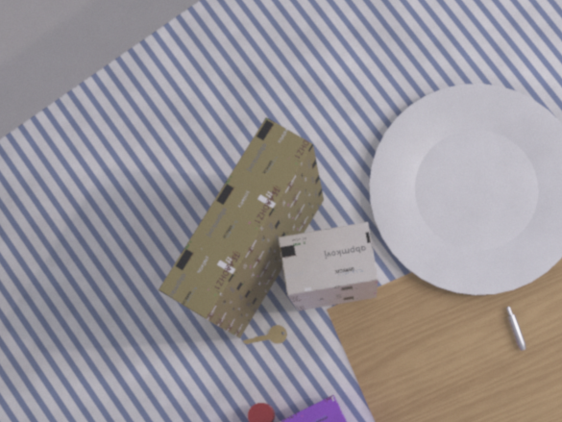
Prompt: Is the camera closer to the key at pixel column 271, row 335 than to the spot at pixel column 349, row 258?
Response: Nope

Prompt: Compare the depth of the box at pixel column 329, row 266 and the spot at pixel column 281, row 277; which is closer to the camera?
Response: The box at pixel column 329, row 266

Prompt: What's the extra depth of the plug at pixel column 516, row 330 beyond the spot at pixel column 205, row 310?
Response: Around 0.7 feet

Prompt: From this vantage point, how far off is the spot at pixel column 253, row 338?
Response: Around 4.1 feet

Prompt: Range to the spot at pixel column 34, row 17?
Response: Around 7.5 feet

Prompt: Is distance camera to the spot at pixel column 558, row 179 smaller than 6.4 feet?
Response: Yep

